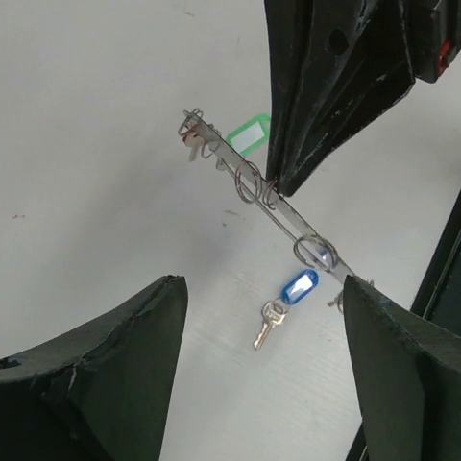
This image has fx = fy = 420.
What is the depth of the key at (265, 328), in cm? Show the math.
True span ≈ 5.2 cm
Endpoints: (255, 349), (278, 303)
Apparent span = √((278 − 255)² + (349 − 303)²) = 51 px
Depth = focal length × true span / apparent span = 420 × 5.2 / 51 = 42.8 cm
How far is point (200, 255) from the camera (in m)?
0.438
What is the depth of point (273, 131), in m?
0.180
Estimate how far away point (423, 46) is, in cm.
16.0
